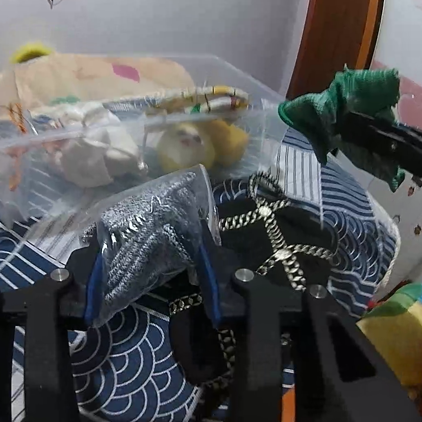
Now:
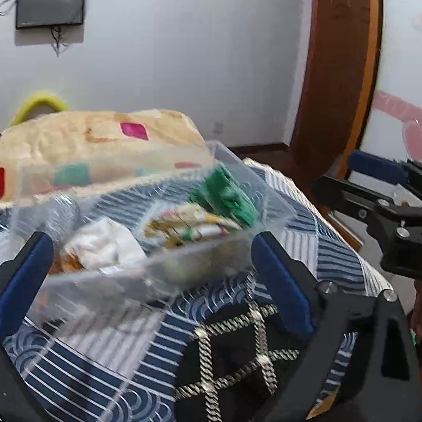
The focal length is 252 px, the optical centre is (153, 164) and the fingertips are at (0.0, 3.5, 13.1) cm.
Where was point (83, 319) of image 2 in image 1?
[60, 217]
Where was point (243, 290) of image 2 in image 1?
[245, 193]
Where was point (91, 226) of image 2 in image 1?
[79, 104]
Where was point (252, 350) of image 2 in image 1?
[266, 245]
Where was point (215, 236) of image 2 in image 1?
[225, 108]
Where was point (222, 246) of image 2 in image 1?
[229, 129]
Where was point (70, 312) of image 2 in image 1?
[45, 210]
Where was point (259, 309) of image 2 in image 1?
[267, 204]
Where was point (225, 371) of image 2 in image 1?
[240, 265]
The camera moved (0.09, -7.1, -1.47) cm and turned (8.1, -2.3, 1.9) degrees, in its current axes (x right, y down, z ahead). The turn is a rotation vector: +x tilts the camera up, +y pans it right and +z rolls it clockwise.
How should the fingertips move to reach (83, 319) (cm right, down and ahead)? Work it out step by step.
Same point in image 1: (60, 217)
Lens distortion: too large to triangulate
Depth by eye ≈ 18.7 cm
Right of the camera ≈ -6.2 cm
Down from the camera ≈ 13.7 cm
Offset = (right, down, depth) − fingertips = (-6.2, 13.7, 18.7) − (0.0, 3.5, 13.1) = (-6.2, 10.2, 5.6) cm
Would the fingertips close on that exact spot? no
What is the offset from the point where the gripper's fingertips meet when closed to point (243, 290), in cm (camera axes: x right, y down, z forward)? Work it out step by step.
Same point in image 1: (245, 193)
Lens distortion: too large to triangulate
Depth by eye ≈ 21.3 cm
Right of the camera ≈ 8.8 cm
Down from the camera ≈ 12.3 cm
Offset = (right, down, depth) − fingertips = (8.8, 12.3, 21.3) − (0.0, 3.5, 13.1) = (8.8, 8.8, 8.2) cm
Would the fingertips close on that exact spot? no
